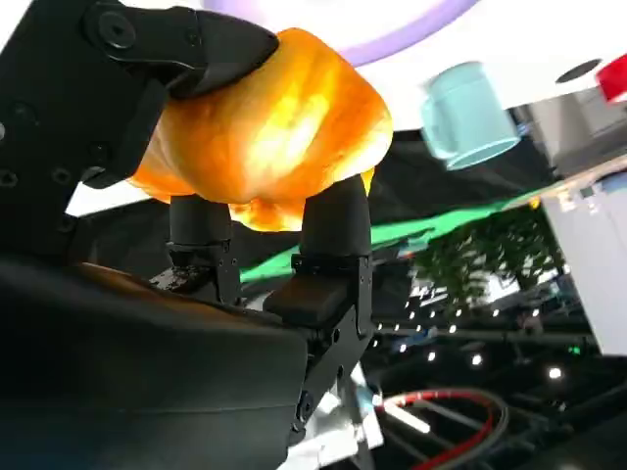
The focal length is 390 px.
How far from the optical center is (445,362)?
13.996 ft

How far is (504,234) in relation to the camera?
3865 mm

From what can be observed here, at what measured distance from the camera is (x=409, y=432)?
3734mm

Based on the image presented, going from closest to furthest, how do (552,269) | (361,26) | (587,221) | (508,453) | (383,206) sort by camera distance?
(361,26), (383,206), (587,221), (508,453), (552,269)

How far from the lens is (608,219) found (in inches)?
84.26

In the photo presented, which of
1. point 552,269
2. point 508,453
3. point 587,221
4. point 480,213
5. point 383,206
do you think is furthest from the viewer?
point 552,269

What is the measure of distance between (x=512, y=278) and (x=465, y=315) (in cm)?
67.7

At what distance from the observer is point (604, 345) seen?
2.33 m

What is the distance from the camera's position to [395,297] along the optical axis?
2712 mm

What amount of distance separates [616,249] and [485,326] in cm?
223.6

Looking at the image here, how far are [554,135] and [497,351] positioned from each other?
9.001 feet

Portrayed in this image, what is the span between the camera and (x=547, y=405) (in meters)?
3.56

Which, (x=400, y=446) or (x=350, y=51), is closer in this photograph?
(x=350, y=51)

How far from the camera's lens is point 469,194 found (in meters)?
0.96

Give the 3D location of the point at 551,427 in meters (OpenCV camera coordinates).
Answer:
(1.946, 1.550, 3.116)

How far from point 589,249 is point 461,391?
94.42 inches

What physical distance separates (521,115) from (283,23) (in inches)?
41.19

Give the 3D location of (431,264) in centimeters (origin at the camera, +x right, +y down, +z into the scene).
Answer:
(124.3, 27.4, 405.5)

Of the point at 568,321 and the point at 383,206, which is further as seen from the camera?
the point at 568,321

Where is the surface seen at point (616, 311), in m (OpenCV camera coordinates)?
(1.774, 0.428, 2.225)

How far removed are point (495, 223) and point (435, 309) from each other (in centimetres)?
117.4

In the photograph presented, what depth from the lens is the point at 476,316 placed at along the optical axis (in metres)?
4.24

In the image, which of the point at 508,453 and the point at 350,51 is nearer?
the point at 350,51
